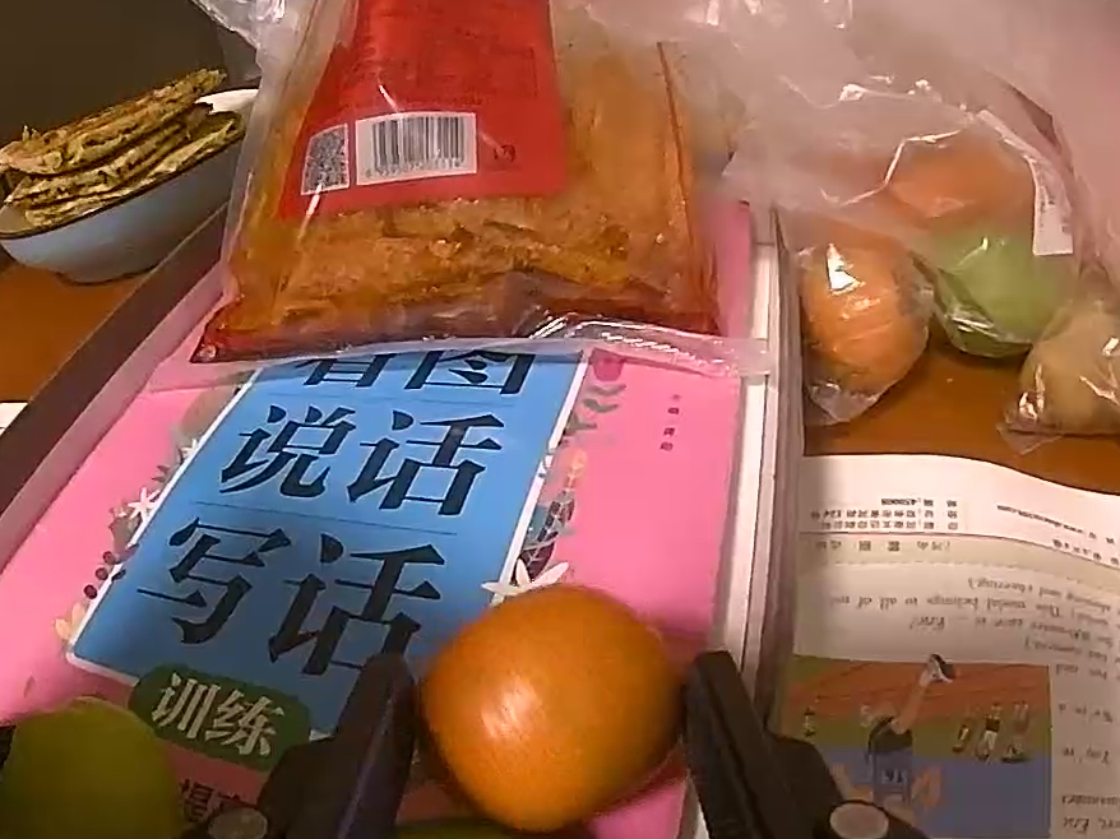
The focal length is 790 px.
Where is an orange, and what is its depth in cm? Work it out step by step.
Pixel: (551, 696)
Endpoints: (452, 775), (657, 634)
Size in pixels = √((657 - 452)² + (775 - 634)²) = 249 px
Actual size ≈ 3.8 cm
Distance from the camera = focal length × actual size / size in pixels = 790 × 3.8 / 249 = 12.1 cm
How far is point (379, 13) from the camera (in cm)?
21.4
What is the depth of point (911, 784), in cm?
13.9
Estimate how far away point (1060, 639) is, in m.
0.151
